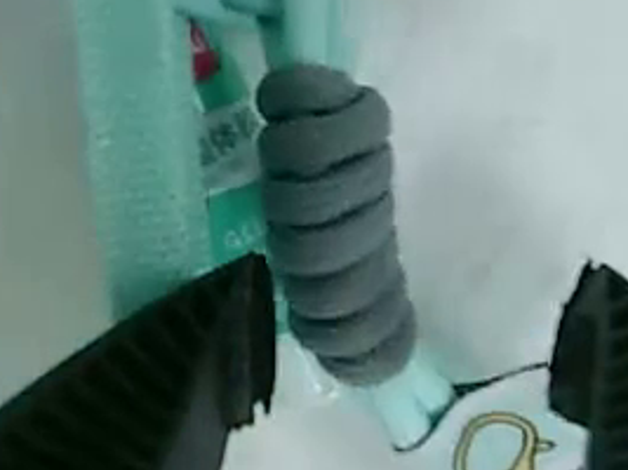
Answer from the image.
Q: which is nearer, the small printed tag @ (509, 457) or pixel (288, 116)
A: Pixel (288, 116).
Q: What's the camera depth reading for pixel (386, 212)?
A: 13.2 centimeters.
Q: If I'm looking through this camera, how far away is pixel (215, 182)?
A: 14.4 centimeters.
